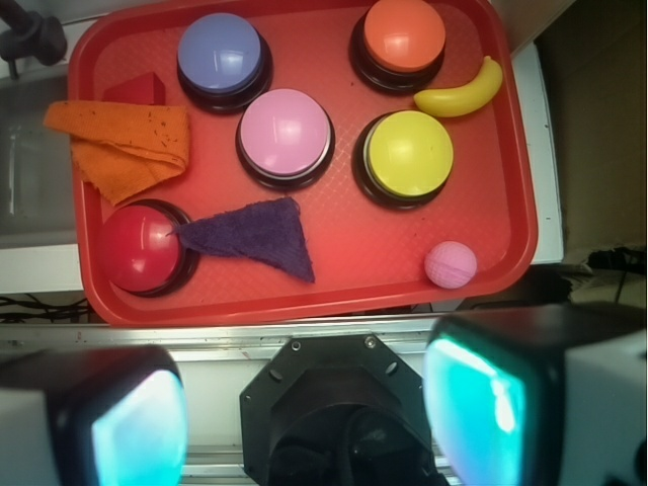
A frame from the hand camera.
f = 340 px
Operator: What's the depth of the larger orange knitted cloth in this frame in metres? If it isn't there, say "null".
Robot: roughly 0.265 meters
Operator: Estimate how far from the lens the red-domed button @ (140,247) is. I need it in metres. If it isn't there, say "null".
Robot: roughly 0.264 meters
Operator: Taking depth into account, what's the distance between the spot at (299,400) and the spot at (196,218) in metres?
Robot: roughly 0.176 meters
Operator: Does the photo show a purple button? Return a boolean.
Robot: true
